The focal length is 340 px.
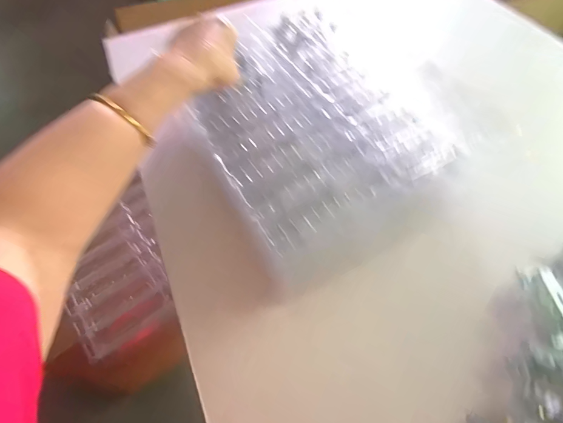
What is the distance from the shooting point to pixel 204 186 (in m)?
0.449

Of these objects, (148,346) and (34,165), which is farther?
(148,346)

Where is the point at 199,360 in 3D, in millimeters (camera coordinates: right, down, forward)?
(-105, 191, 435)

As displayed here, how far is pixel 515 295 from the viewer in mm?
425

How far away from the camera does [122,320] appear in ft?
2.264

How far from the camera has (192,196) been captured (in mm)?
453

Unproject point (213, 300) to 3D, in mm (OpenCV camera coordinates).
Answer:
(-92, 119, 455)

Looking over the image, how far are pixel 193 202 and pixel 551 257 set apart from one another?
19.07 inches

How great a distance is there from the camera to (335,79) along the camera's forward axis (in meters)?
0.524

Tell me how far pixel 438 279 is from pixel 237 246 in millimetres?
282

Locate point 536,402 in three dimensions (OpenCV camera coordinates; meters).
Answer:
(0.266, 0.200, 0.356)

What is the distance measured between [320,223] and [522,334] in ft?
0.882

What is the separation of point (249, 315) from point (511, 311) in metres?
0.329

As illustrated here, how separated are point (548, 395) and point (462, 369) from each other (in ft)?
0.266

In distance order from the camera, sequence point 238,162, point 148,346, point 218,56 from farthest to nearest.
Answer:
1. point 148,346
2. point 238,162
3. point 218,56

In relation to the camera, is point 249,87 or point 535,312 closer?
point 535,312

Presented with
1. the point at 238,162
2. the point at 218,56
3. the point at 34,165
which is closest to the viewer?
the point at 34,165

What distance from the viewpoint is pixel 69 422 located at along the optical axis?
1000 mm

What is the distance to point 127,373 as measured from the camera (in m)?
1.048

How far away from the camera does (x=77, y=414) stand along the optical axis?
1016 millimetres

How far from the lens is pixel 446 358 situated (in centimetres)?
42.1

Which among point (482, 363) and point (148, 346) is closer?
point (482, 363)

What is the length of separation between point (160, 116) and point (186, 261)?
0.645 feet
